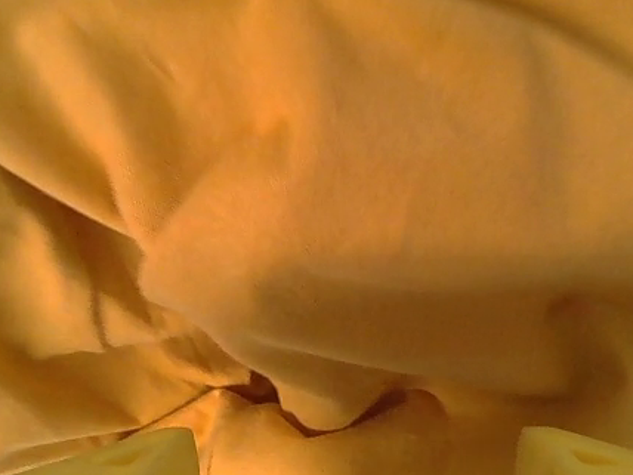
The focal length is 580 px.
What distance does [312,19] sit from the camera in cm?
10.3

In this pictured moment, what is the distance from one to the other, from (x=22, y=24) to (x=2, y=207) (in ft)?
0.16

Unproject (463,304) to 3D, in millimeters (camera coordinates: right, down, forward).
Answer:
(31, 14, 121)

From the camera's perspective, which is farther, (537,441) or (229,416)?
(229,416)

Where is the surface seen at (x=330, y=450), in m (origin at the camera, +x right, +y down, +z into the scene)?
(0.004, 0.057, 0.156)

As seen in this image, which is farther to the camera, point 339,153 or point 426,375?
point 426,375

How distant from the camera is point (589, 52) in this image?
0.347 ft

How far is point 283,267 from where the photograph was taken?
0.11 m

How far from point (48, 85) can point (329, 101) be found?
0.05 m

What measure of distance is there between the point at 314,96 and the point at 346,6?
17 mm

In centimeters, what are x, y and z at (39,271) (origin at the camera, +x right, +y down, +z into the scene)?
(-6.8, 0.8, 14.7)

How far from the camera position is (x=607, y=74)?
0.349ft

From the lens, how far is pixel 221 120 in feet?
0.37

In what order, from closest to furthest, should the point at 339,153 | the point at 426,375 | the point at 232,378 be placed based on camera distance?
1. the point at 339,153
2. the point at 426,375
3. the point at 232,378

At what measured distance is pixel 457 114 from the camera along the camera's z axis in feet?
0.34

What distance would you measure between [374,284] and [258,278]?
0.075 ft

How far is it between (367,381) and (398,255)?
1.96 inches

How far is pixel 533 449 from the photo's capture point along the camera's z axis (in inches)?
3.30

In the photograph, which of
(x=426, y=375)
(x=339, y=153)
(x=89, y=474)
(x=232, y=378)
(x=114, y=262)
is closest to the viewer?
(x=89, y=474)

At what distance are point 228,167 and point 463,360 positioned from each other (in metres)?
0.07

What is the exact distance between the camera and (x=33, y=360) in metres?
0.16

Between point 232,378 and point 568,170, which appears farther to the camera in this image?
point 232,378

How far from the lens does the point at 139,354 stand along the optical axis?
176 millimetres
